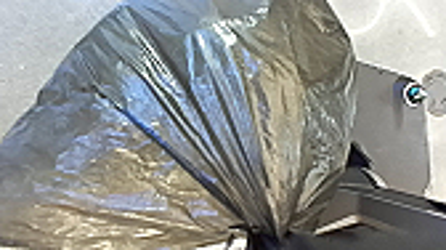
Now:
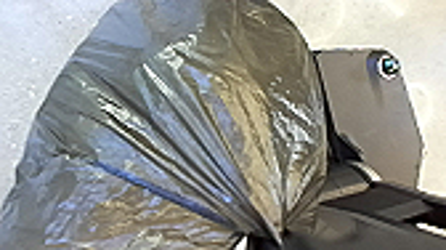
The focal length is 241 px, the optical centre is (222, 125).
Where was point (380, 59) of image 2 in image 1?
[407, 86]
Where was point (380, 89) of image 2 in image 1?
[401, 113]
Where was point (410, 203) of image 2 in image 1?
[416, 198]
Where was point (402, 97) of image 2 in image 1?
[420, 126]
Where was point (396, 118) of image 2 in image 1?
[410, 144]
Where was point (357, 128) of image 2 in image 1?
[370, 142]
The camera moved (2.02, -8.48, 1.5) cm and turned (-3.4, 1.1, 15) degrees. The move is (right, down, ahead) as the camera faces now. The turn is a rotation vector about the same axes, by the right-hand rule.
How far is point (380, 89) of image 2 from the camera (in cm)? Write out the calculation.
Same point in image 1: (401, 113)
Lens distortion: small
Corrected for the turn = (401, 113) rotated by (3.4, -1.1, -15) degrees = (385, 54)
Parallax in y = 54 - 89 = -35 px
Pixels from centre = 54 - 125 = -71 px
Depth = (focal length × move down - pixels from centre × move ahead) / parallax = (241 × (-8.48) - (-71) × 1.5) / (-35) = (-2043.68 - (-106.5)) / (-35) = -1937.18 / (-35) = 55.3 cm
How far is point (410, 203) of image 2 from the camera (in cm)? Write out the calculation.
Same point in image 1: (416, 198)
Lens distortion: small
Corrected for the turn = (416, 198) rotated by (3.4, -1.1, -15) degrees = (417, 131)
Parallax in y = 131 - 203 = -72 px
Pixels from centre = 131 - 125 = 6 px
Depth = (focal length × move down - pixels from centre × move ahead) / parallax = (241 × (-8.48) - 6 × 1.5) / (-72) = (-2043.68 - 9) / (-72) = -2052.68 / (-72) = 28.5 cm
